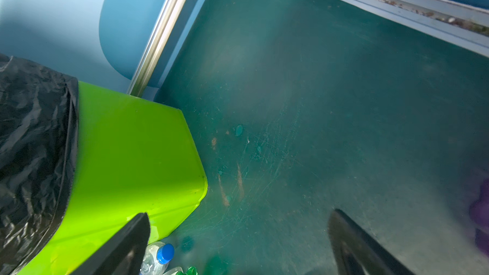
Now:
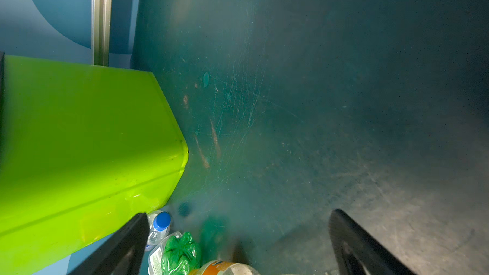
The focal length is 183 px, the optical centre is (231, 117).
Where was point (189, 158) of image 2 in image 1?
[208, 193]
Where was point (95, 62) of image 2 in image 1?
[132, 92]
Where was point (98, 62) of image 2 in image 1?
[135, 92]
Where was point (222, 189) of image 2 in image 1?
[239, 227]
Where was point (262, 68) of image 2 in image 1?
[292, 135]
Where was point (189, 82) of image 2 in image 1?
[220, 128]
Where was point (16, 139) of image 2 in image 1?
[88, 156]
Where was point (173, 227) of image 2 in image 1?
[173, 262]
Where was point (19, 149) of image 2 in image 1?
[89, 165]
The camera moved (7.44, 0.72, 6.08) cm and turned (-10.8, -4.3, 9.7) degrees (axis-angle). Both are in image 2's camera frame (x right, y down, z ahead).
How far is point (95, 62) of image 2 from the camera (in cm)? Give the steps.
In image 1: (132, 92)
Lens distortion: small
Corrected for the turn = (132, 92) rotated by (10.8, 4.3, -9.7) degrees = (140, 74)
Parallax in x = 140 - 95 = 45 px
Pixels from centre = 140 - 231 = -91 px
Depth = (focal length * move right - pixels from centre * move ahead) / parallax = (183 * 7.44 - (-91) * 6.08) / 45 = (1361.52 - (-553.28)) / 45 = 1914.8 / 45 = 42.6 cm
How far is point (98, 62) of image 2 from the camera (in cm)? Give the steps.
In image 1: (135, 92)
Lens distortion: small
Corrected for the turn = (135, 92) rotated by (10.8, 4.3, -9.7) degrees = (143, 73)
Parallax in x = 143 - 98 = 45 px
Pixels from centre = 143 - 231 = -88 px
Depth = (focal length * move right - pixels from centre * move ahead) / parallax = (183 * 7.44 - (-88) * 6.08) / 45 = (1361.52 - (-535.04)) / 45 = 1896.56 / 45 = 42.1 cm
